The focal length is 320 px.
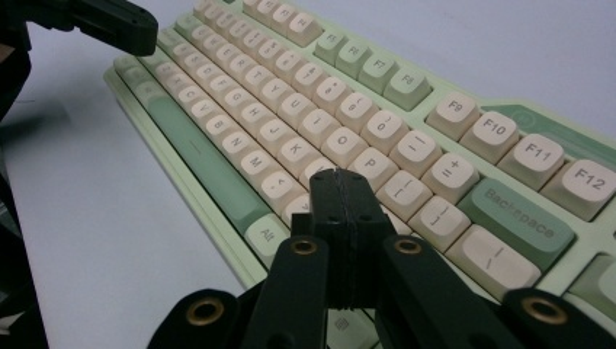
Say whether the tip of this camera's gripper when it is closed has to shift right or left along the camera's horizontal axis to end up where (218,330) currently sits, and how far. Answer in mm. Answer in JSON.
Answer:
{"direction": "left", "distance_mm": 23}

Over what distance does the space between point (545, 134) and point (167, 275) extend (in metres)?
0.194

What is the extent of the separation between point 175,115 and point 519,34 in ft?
0.773

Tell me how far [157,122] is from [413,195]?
0.516ft

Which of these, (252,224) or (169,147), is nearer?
(252,224)

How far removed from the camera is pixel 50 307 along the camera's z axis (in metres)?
0.169

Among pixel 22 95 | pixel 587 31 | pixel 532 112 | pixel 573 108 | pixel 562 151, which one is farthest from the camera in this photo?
pixel 22 95

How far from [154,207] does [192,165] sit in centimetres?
4.6

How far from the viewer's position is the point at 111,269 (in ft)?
0.573

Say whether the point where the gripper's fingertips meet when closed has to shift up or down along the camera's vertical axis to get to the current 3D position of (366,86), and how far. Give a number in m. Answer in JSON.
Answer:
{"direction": "up", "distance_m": 0.055}

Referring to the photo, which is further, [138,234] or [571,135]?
[138,234]

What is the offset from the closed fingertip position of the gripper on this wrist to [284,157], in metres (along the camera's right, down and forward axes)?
(-0.021, -0.015, 0.046)

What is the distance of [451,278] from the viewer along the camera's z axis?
0.188 ft

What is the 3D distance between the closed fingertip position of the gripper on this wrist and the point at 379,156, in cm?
4.4

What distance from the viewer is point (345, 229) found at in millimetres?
70

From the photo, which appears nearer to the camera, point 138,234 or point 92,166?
point 138,234

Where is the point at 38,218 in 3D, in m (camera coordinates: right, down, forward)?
(-0.176, 0.029, 0.205)

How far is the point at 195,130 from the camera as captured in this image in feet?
0.601

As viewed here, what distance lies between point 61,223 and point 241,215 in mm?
137

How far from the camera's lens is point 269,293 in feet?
0.180

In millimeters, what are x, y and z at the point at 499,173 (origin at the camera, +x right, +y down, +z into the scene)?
(81, 0, 133)

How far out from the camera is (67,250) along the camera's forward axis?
0.612ft

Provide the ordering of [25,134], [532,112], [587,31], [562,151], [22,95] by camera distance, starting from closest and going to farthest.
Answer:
[562,151], [532,112], [587,31], [25,134], [22,95]

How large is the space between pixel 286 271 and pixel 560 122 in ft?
0.482

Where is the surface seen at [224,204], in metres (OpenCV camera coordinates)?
(-0.040, 0.015, 0.153)

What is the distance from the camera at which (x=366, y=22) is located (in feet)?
0.834

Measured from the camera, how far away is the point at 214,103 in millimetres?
192
